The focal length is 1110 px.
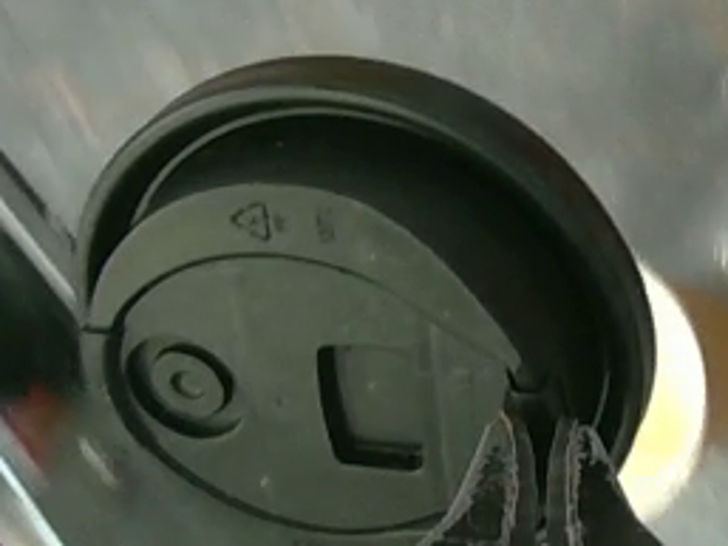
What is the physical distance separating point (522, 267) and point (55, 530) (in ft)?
1.89

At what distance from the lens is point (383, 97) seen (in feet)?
0.48

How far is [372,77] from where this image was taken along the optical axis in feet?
0.49

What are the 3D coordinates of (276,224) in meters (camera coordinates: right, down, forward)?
(-0.011, -0.006, 0.147)

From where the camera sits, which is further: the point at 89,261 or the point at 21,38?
the point at 21,38

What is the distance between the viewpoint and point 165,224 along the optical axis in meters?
0.15

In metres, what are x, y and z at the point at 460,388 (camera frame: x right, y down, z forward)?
(0.013, 0.016, 0.150)

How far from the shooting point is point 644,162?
43.3cm

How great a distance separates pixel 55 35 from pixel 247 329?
56.0cm

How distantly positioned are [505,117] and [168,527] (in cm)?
49.8

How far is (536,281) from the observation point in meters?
0.15

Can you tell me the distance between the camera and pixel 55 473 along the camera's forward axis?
668mm

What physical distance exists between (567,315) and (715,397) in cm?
20.6

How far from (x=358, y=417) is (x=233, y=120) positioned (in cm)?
4.5

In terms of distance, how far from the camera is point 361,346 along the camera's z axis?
15.4 centimetres

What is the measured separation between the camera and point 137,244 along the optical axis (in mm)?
156

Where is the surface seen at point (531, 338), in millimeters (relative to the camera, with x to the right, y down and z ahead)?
(22, 9, 144)

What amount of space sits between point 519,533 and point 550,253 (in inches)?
2.12

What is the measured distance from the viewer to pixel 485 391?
149 mm
